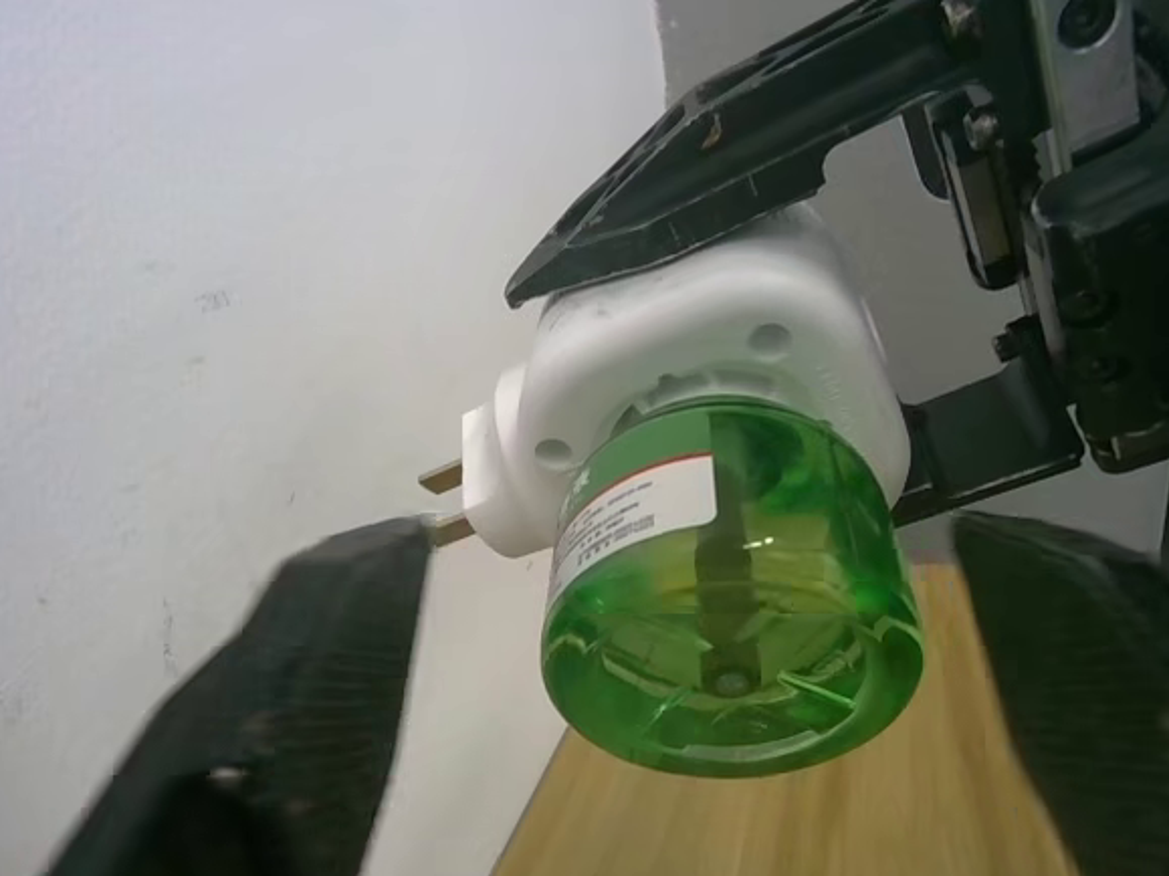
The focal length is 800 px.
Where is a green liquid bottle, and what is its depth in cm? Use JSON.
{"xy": [731, 620], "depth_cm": 8.6}
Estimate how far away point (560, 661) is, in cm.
9.1
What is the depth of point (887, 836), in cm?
32.4
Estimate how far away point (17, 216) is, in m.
0.17
